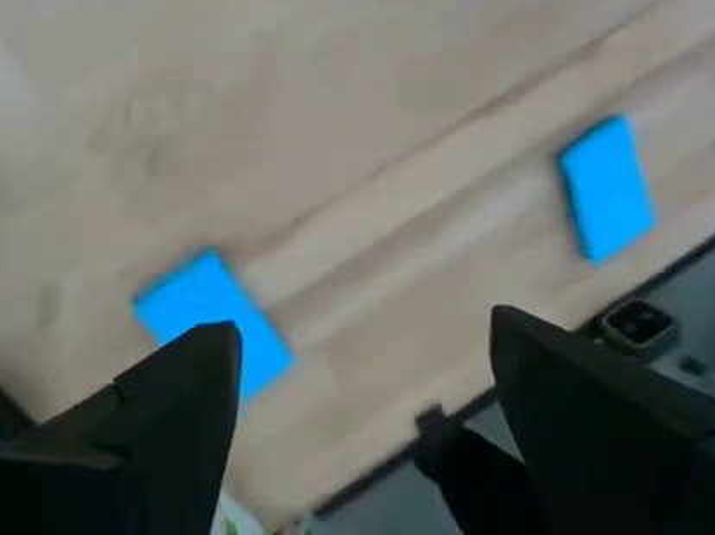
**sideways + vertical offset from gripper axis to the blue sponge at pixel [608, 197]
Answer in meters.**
Right by 0.224 m, then down by 0.070 m

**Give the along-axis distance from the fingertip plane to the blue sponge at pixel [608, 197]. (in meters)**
Around 0.323 m

